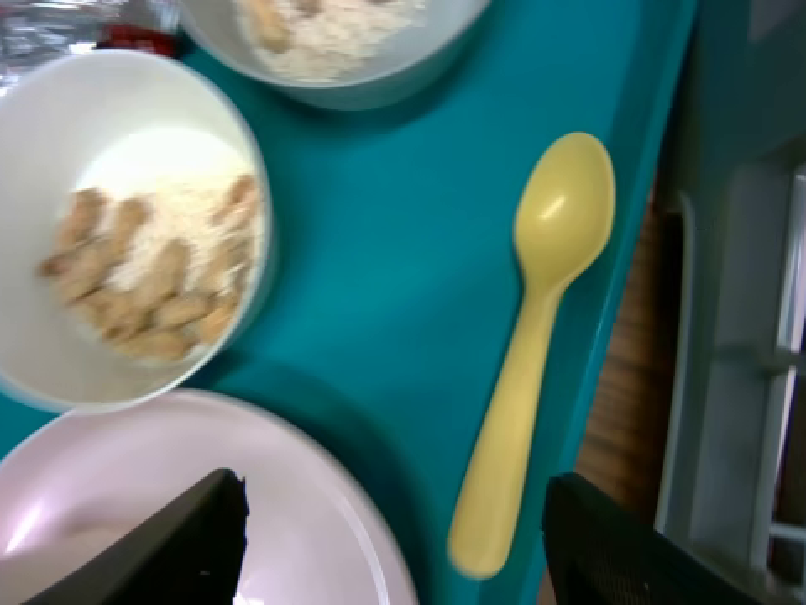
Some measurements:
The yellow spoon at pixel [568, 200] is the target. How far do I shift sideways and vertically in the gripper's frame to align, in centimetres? right by 6.2 centimetres, up by 2.3 centimetres
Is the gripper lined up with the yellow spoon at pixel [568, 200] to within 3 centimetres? no
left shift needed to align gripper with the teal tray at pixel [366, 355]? yes
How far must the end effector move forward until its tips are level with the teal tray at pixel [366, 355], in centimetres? 11.1 centimetres
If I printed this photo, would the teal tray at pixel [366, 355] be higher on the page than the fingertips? yes
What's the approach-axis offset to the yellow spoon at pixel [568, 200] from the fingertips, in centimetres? 12.0 centimetres
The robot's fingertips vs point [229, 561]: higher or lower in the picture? higher
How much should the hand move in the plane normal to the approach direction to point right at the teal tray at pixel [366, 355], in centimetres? left by 1.1 centimetres, down by 3.6 centimetres
